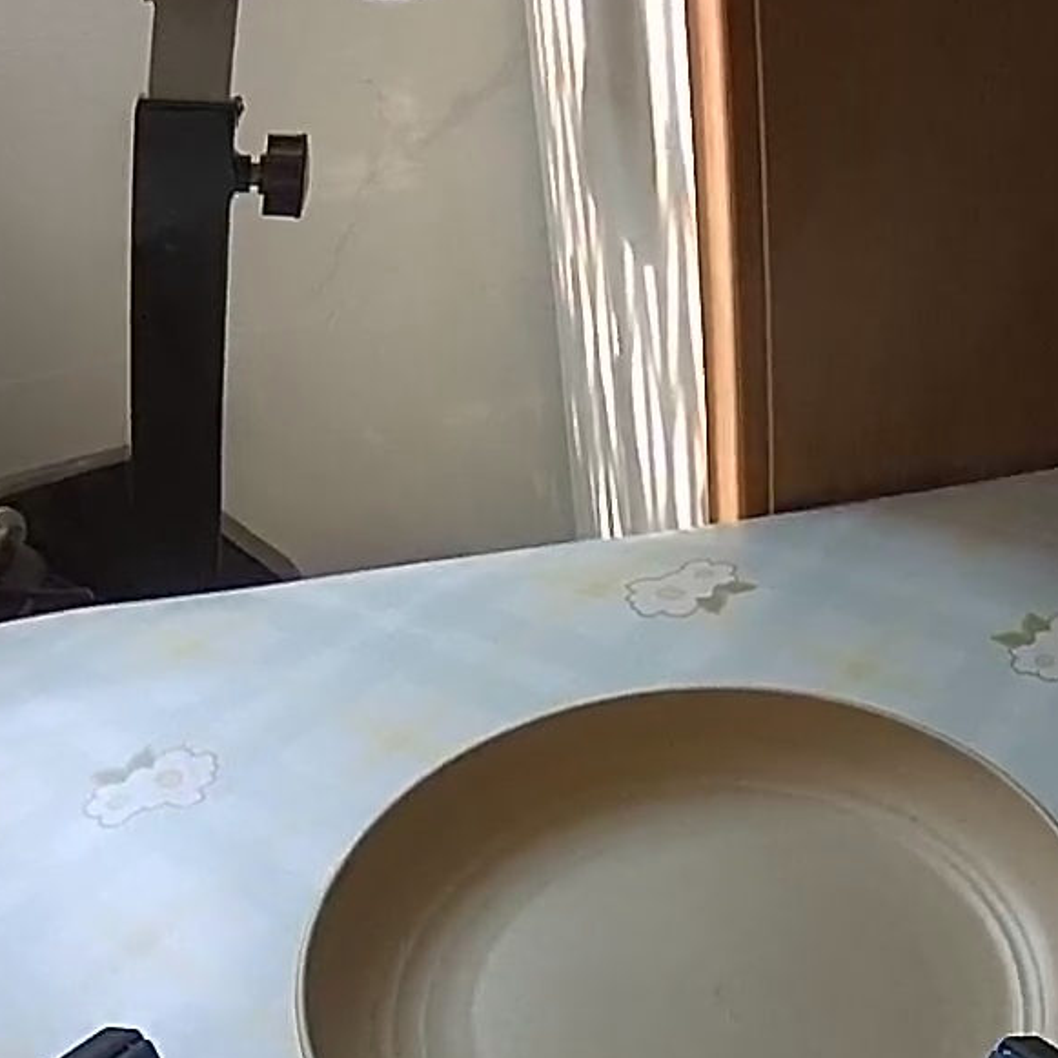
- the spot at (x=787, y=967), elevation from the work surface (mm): 0
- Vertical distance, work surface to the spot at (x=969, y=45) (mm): 173
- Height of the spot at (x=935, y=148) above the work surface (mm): 132
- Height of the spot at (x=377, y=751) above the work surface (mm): 0
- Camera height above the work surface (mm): 261
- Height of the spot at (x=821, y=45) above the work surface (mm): 175
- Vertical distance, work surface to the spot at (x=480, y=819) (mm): 17
